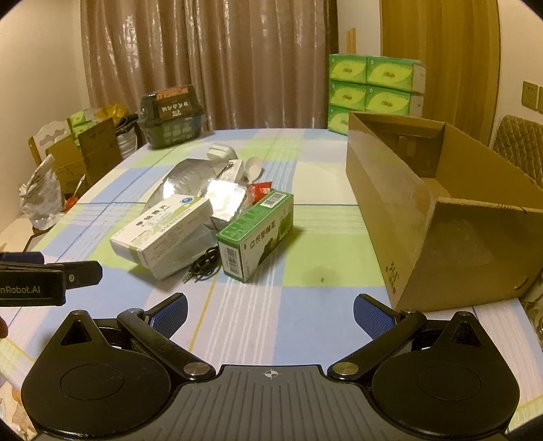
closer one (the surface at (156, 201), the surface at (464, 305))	the surface at (464, 305)
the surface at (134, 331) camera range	7.1 centimeters
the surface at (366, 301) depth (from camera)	11.2 centimeters
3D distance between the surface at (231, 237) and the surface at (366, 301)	16.1 centimeters
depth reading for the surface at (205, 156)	59.9 centimeters
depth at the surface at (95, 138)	103.9 centimeters
